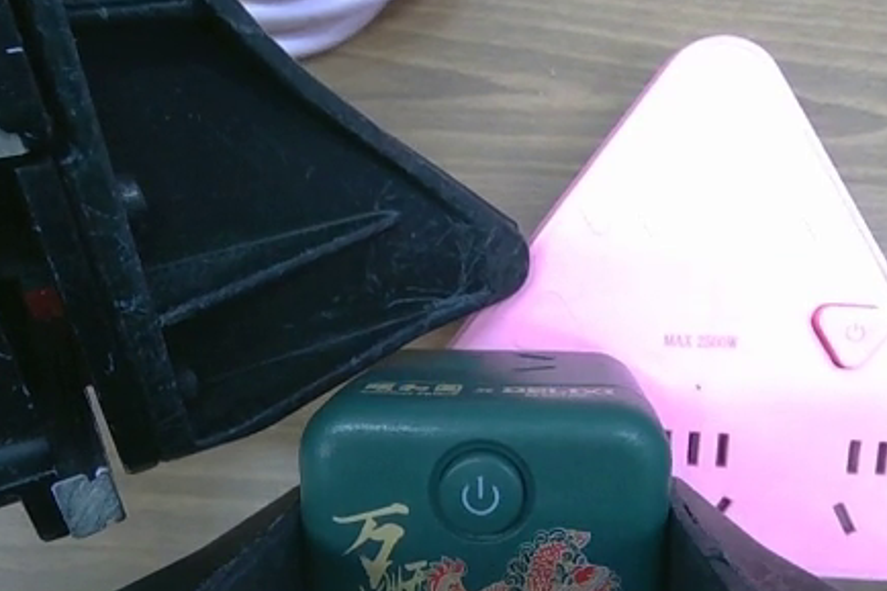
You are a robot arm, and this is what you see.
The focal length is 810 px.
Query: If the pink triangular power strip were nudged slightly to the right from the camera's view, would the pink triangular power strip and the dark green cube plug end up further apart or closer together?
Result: Further apart.
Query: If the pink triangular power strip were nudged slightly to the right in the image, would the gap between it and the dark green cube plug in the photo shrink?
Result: No.
